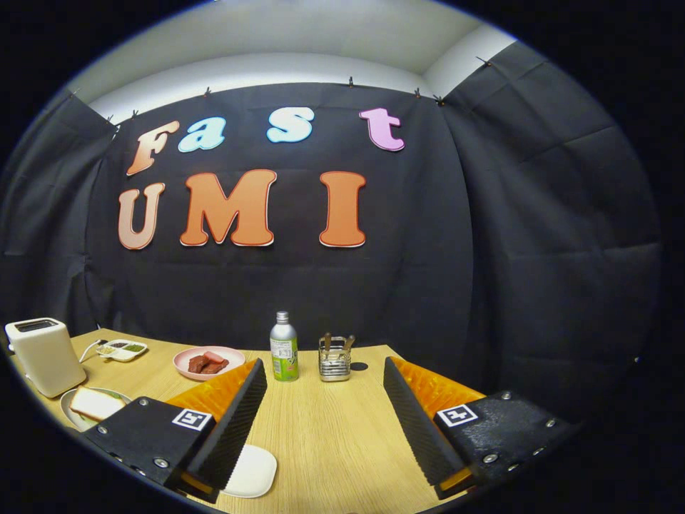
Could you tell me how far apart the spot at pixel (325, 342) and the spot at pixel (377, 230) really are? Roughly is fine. My estimate is 48 cm.
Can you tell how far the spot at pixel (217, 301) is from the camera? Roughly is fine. Roughly 74 cm from the viewpoint.
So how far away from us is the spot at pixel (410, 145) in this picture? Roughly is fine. Around 86 cm.
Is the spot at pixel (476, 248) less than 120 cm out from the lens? Yep
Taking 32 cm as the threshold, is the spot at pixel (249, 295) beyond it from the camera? Yep
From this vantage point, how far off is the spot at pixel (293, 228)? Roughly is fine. 78 cm or so.
